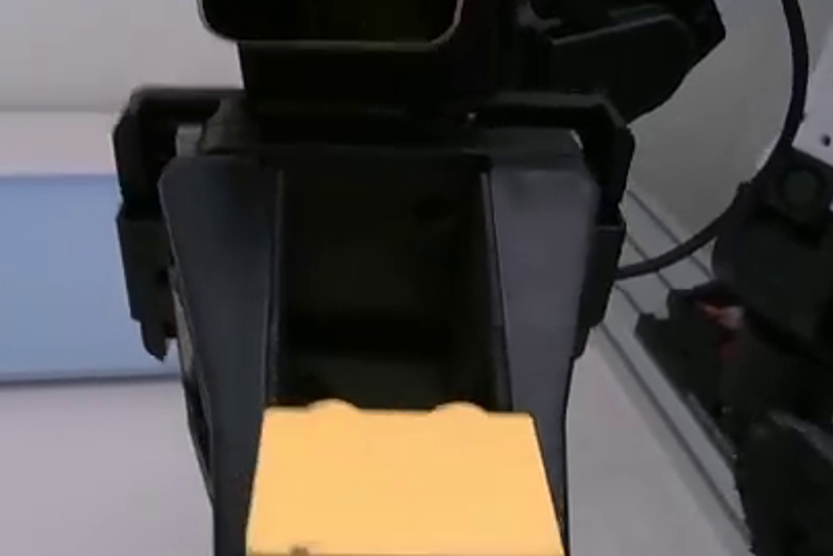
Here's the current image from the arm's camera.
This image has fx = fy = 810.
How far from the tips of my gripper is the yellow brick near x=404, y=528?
15 mm from the fingertips.
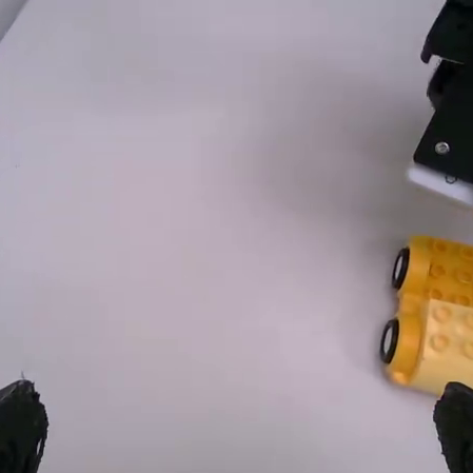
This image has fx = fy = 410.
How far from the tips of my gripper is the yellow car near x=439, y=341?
168 mm from the fingertips.
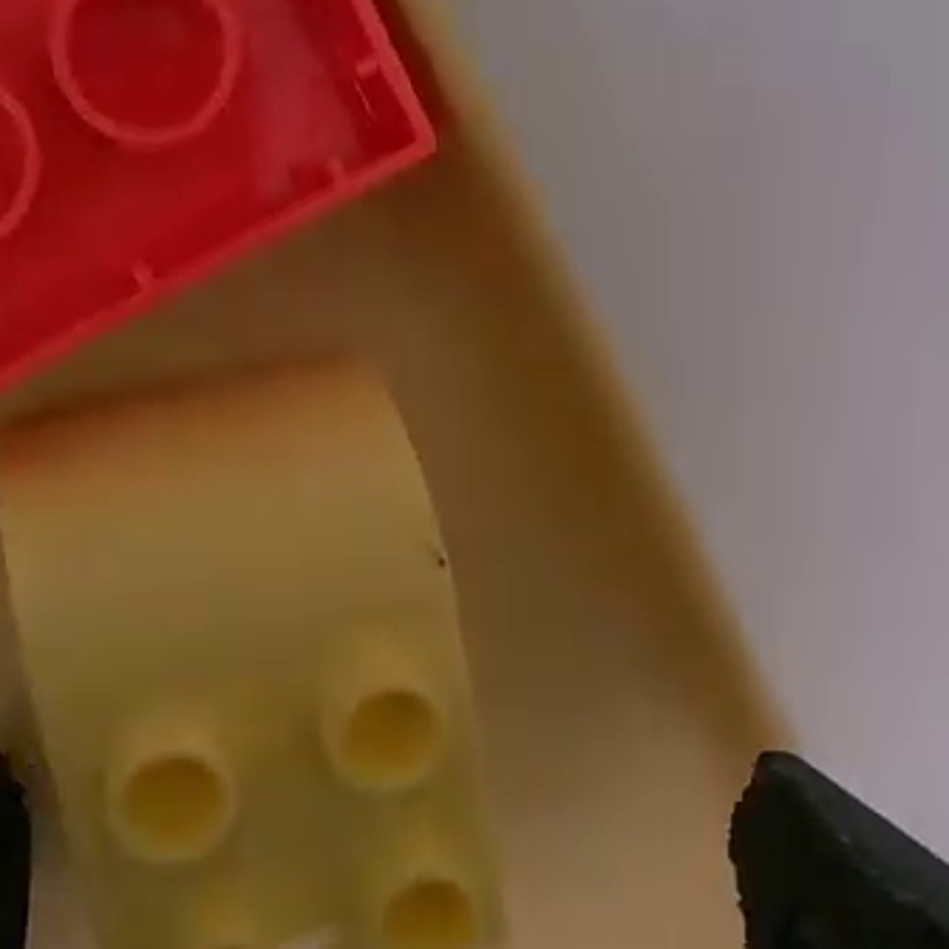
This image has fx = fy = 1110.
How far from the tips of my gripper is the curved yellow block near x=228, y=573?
28 mm from the fingertips.
